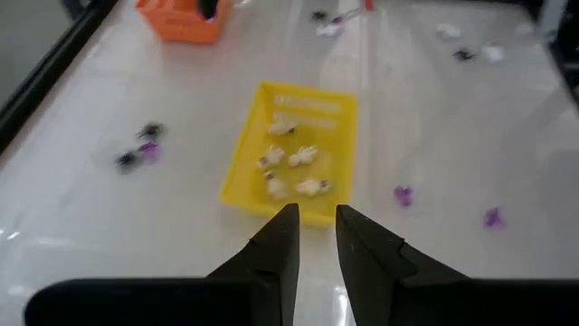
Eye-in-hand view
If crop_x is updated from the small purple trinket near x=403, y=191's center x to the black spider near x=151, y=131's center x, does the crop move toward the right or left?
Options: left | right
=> left
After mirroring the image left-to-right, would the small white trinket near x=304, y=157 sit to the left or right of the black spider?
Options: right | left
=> left
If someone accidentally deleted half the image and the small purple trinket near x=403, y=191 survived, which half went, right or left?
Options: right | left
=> left
